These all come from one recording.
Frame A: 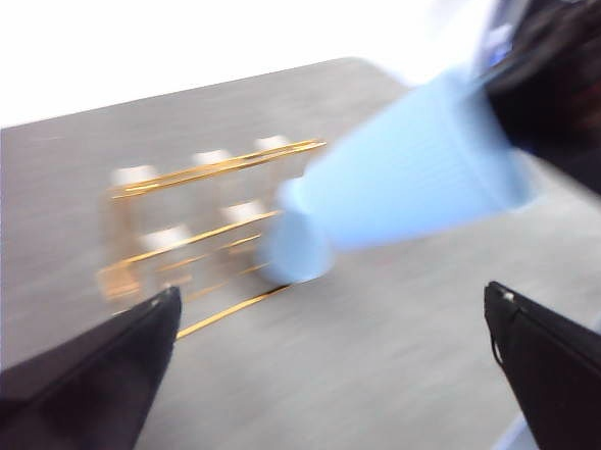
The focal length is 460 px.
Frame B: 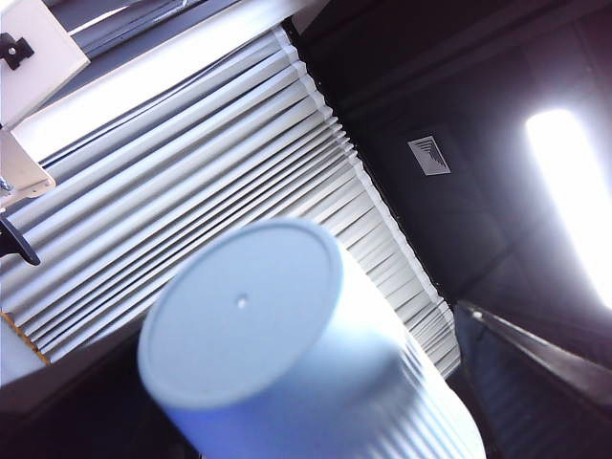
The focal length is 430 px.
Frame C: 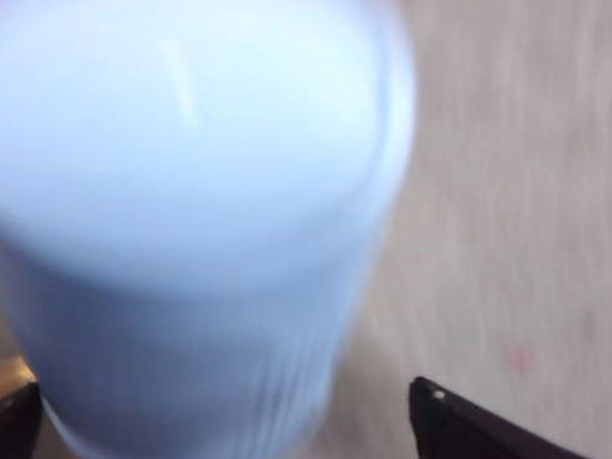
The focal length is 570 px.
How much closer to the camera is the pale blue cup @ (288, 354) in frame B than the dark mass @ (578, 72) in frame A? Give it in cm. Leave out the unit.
15.5

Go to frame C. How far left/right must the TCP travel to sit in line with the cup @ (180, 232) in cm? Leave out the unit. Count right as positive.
-1.8

